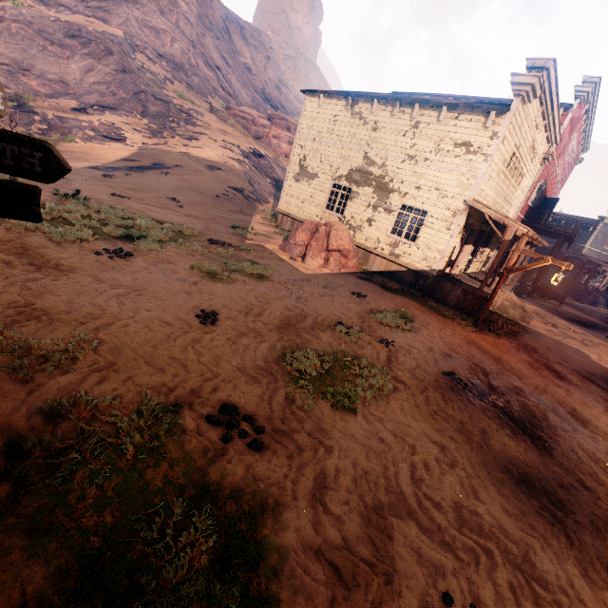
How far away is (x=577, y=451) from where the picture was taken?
570cm

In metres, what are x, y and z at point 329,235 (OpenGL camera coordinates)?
(1.09, 2.97, -13.11)

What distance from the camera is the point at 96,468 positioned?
2848 millimetres

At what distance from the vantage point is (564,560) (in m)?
3.50

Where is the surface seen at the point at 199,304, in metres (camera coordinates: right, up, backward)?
(-2.31, -0.01, -6.70)

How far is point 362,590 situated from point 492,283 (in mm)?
14299

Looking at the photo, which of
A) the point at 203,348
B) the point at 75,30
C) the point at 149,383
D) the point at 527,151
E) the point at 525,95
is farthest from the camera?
the point at 75,30

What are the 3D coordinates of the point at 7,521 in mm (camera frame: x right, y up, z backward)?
(-2268, -1658, -2322)

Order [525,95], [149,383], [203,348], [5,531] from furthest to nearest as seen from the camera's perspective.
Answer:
[525,95], [203,348], [149,383], [5,531]

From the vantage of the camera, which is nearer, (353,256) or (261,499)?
(261,499)

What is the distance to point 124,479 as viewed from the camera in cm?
285

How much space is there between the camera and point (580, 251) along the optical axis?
3244 centimetres

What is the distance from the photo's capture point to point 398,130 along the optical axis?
13117 mm

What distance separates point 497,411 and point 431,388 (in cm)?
137

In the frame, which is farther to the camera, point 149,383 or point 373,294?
point 373,294

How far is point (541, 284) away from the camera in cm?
2538

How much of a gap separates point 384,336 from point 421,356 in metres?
1.02

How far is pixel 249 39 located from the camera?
58.2 meters

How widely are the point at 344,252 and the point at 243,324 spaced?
764 cm

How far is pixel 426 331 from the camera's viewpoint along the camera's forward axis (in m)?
9.36

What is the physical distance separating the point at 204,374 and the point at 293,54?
88344 mm

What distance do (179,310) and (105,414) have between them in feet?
10.1

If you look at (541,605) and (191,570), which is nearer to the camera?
(191,570)
